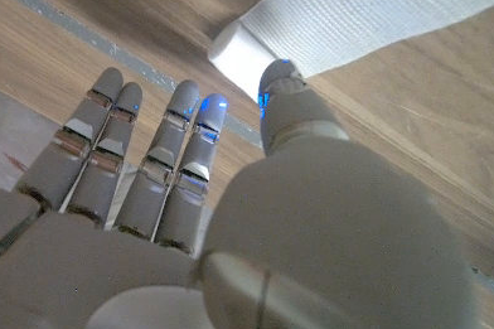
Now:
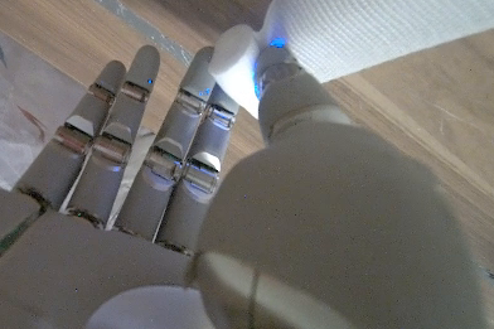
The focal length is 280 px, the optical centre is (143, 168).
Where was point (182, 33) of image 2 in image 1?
[172, 66]
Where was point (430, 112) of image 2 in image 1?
[397, 113]
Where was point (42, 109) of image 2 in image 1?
[28, 154]
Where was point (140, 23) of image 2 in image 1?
[132, 60]
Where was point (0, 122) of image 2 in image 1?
out of view
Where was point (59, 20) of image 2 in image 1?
[51, 66]
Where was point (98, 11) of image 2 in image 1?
[92, 54]
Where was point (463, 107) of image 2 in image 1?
[423, 105]
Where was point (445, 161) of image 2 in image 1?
[416, 158]
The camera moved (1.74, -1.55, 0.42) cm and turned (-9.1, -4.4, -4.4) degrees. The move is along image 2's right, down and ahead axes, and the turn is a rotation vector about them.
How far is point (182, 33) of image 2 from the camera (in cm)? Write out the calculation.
Match in image 1: (172, 66)
Lens distortion: small, but non-square pixels can throw off triangulation
Estimated depth: about 18.4 cm
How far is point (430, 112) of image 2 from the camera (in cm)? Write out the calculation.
Match in image 1: (397, 113)
Lens distortion: small
With the camera's turn undone = (397, 113) rotated by (9.1, 4.4, 4.4) degrees = (457, 82)
Shift in y = 82 - 112 = -30 px
Pixels from centre = 82 - 168 = -86 px
Depth = (focal length * move down - pixels from centre * move ahead) / shift = (280 * (-1.55) - (-86) * 0.42) / (-30) = (-434 - (-36.12)) / (-30) = -397.88 / (-30) = 13.3 cm
